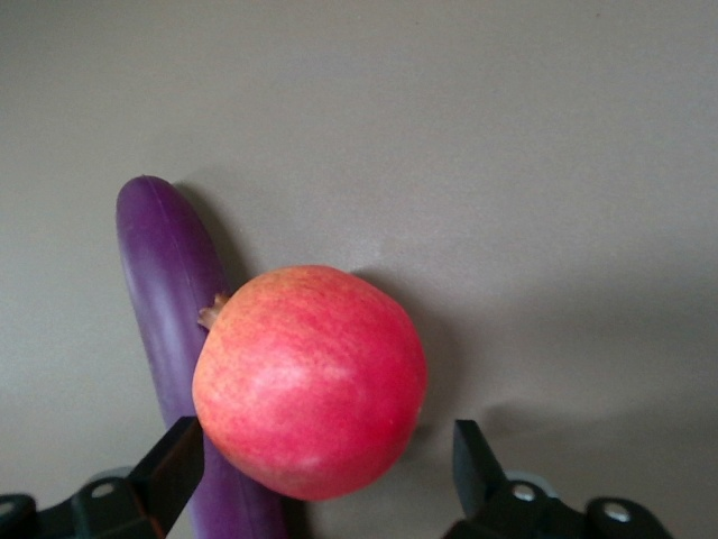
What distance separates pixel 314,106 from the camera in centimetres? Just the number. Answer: 20.0
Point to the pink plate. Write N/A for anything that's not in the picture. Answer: N/A
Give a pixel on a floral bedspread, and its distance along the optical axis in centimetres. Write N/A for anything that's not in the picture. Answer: N/A
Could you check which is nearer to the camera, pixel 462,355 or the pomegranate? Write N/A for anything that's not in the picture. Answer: pomegranate
